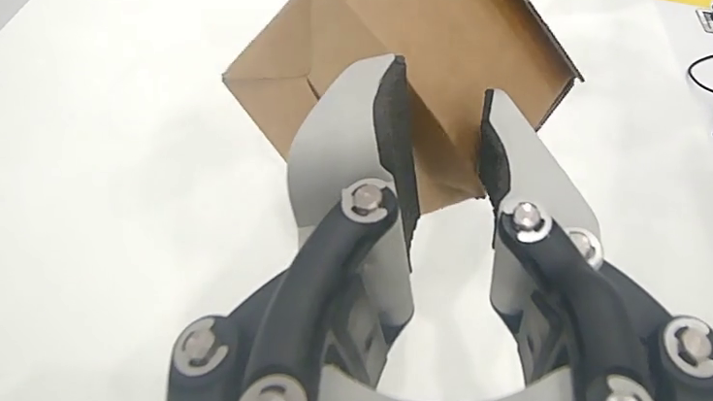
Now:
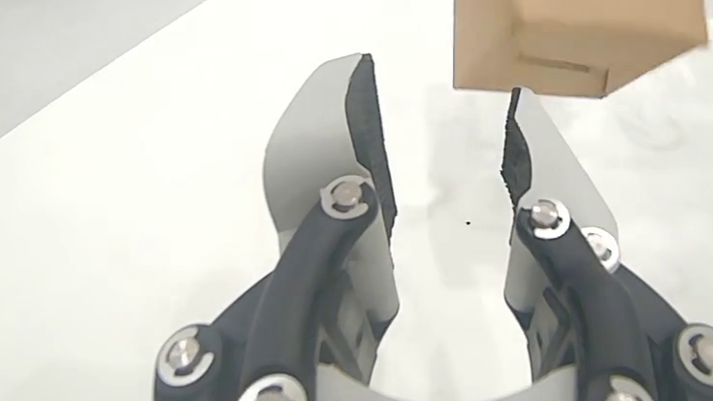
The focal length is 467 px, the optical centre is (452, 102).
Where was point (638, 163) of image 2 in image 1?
[561, 152]
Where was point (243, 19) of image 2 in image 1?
[7, 100]
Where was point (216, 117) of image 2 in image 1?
out of view
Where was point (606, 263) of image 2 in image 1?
on the gripper
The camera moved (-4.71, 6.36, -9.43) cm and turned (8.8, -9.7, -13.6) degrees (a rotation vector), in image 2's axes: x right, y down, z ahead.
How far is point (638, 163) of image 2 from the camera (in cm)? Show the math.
In image 1: (561, 152)
Lens distortion: small
Corrected for the turn = (561, 152) rotated by (-8.8, 9.7, 13.6) degrees = (628, 267)
Parallax in y = 267 - 163 = 104 px
Pixels from centre = 267 - 102 = 165 px
Depth = (focal length * move down - pixels from centre * move ahead) / parallax = (467 * 6.36 - 165 * (-9.43)) / 104 = (2970.12 - (-1555.95)) / 104 = 4526.07 / 104 = 43.5 cm
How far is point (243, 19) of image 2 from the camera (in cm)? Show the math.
In image 1: (7, 100)
Lens distortion: too large to triangulate
Depth by eye ≈ 45.4 cm
